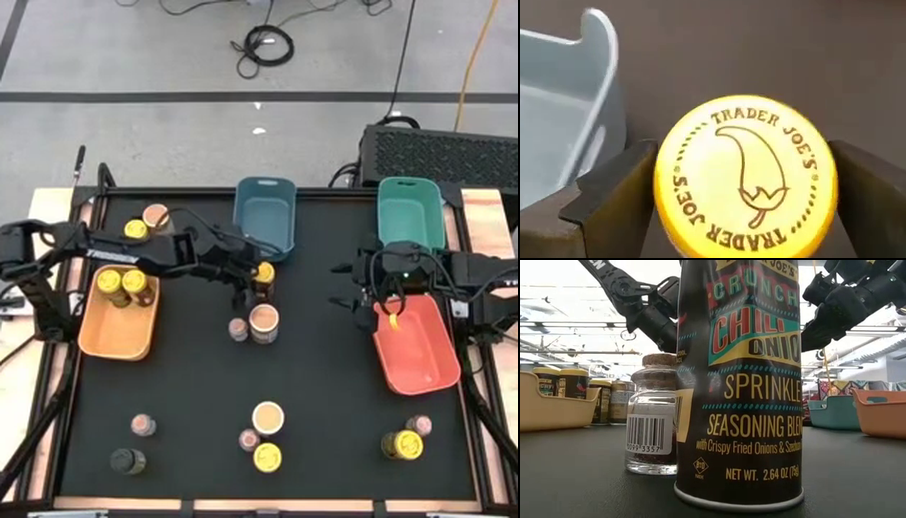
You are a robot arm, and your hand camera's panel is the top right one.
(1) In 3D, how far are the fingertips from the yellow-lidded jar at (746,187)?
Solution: Around 2.6 cm to the yellow-lidded jar at (746,187).
